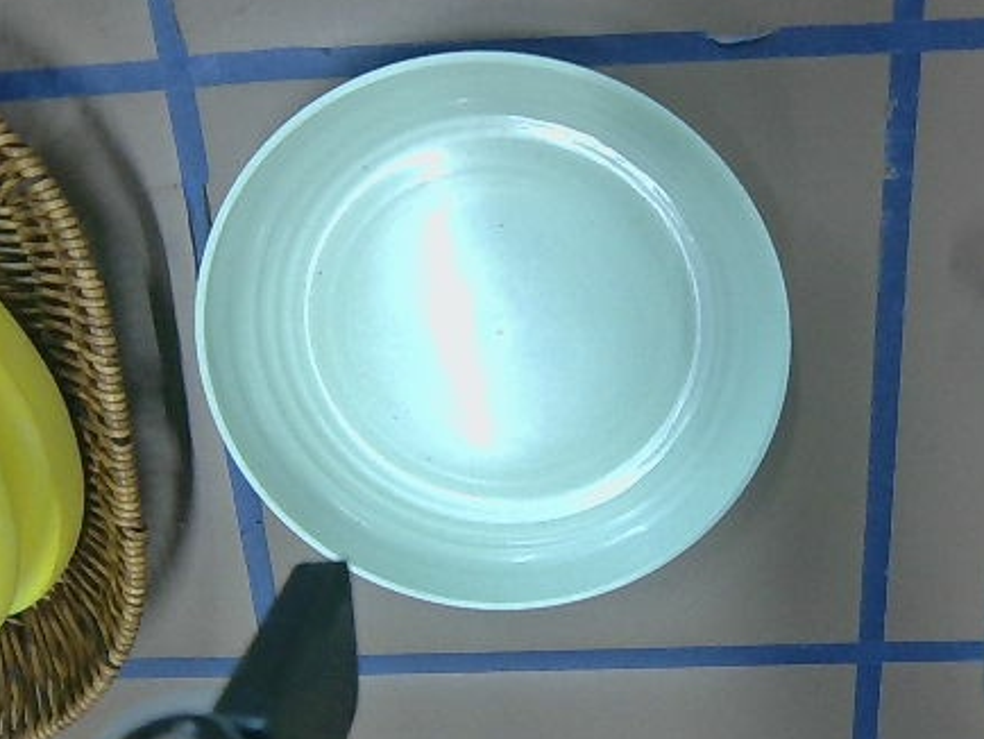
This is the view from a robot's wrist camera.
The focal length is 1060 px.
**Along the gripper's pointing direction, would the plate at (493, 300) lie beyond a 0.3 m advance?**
No

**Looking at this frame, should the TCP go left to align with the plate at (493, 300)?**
Yes

